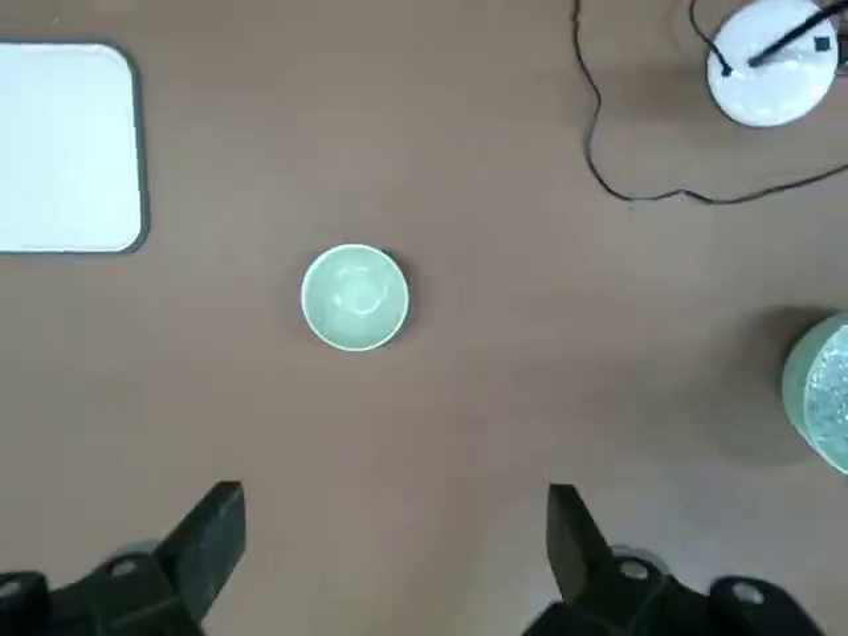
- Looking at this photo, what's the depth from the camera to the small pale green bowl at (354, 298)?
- Around 0.625 meters.
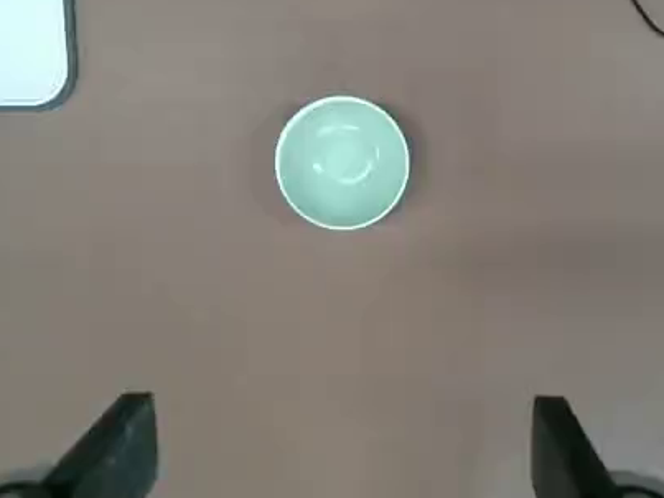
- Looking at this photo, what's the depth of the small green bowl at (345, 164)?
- Around 0.621 meters.
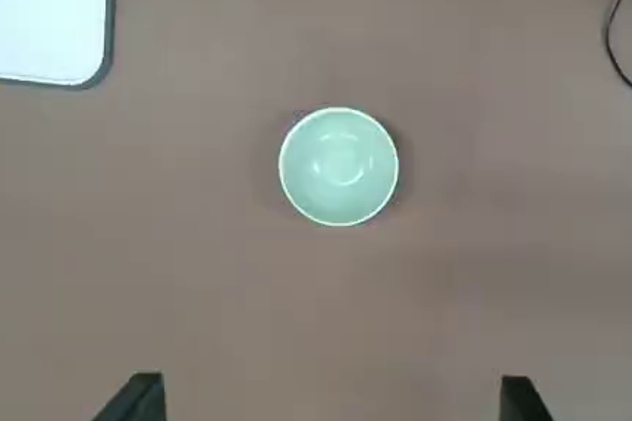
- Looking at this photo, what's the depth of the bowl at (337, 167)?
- Around 0.623 meters.
